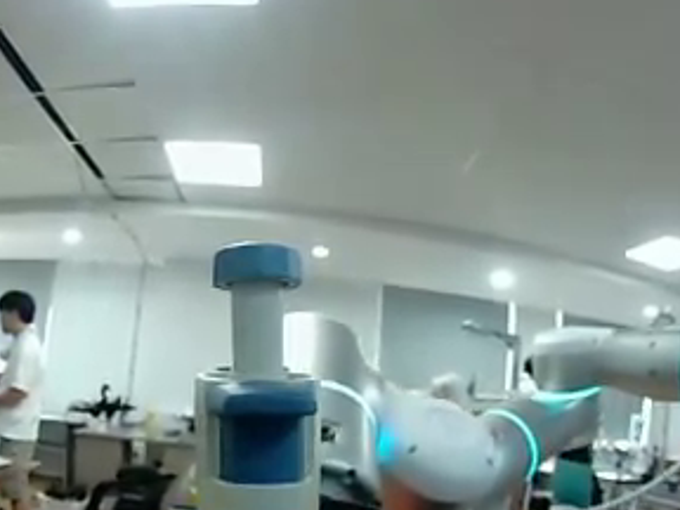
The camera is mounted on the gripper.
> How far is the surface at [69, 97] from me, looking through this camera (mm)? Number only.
2346
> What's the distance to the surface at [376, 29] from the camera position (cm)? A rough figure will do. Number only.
198
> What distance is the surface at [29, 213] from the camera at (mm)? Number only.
3607
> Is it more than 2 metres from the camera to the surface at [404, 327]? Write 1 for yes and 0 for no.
1
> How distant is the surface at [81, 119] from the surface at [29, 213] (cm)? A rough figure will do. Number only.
155
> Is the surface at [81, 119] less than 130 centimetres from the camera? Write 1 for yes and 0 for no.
0
